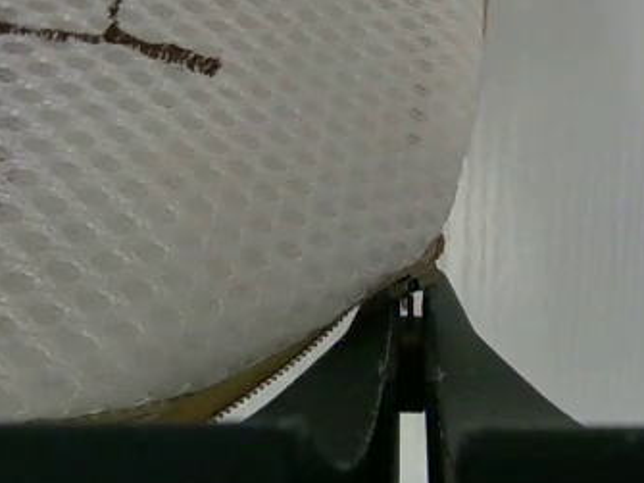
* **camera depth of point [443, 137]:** 4.7 in.
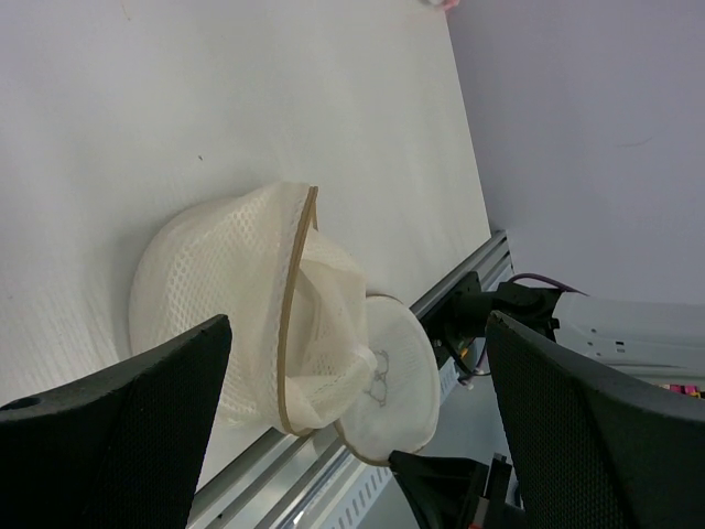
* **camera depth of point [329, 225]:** 16.1 in.
